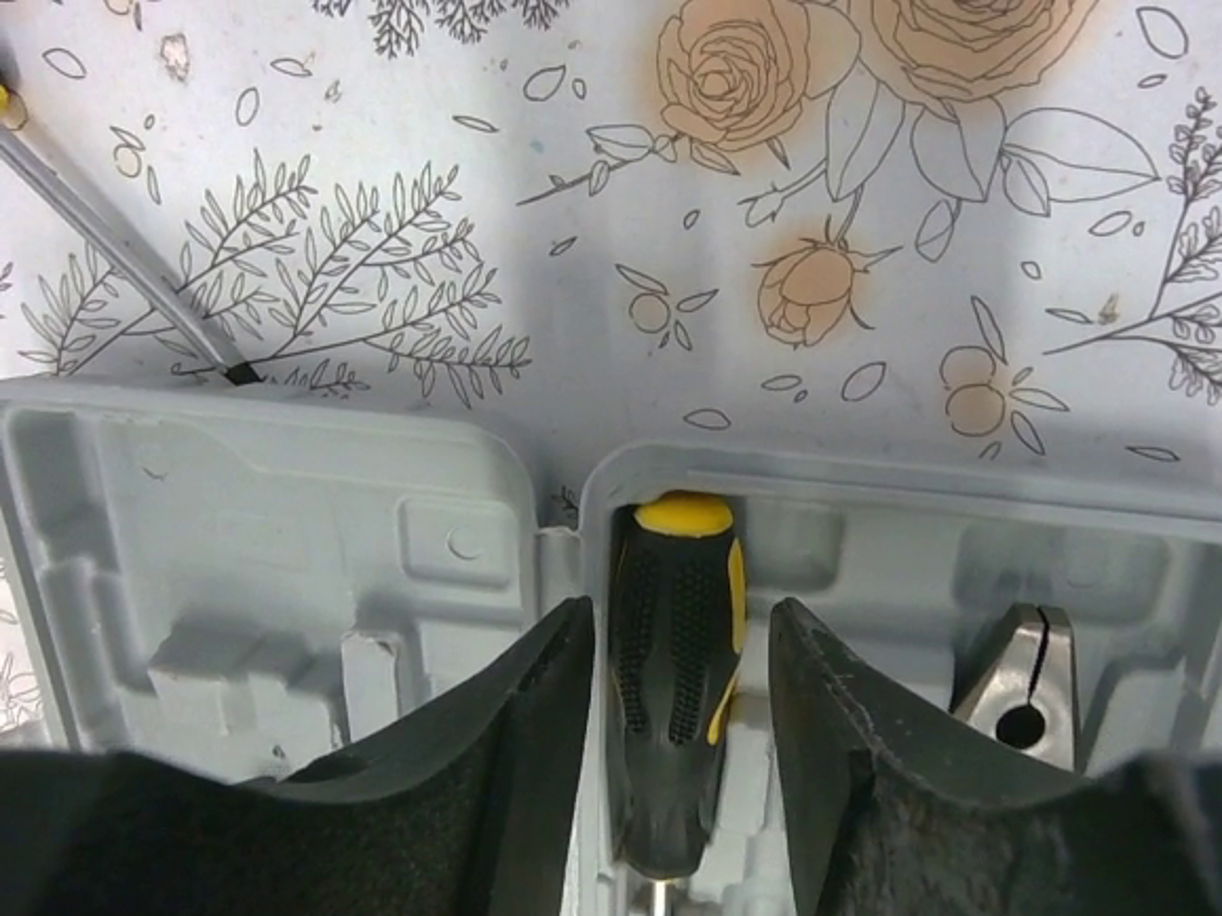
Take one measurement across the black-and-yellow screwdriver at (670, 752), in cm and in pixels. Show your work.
Physical size ~ 2.4 cm
Edges: (608, 749), (724, 755)
Size in pixels = sqrt((724 - 608)**2 + (755 - 749)**2) = 116 px
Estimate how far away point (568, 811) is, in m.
0.121
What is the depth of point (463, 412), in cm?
17.2
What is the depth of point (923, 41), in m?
0.134
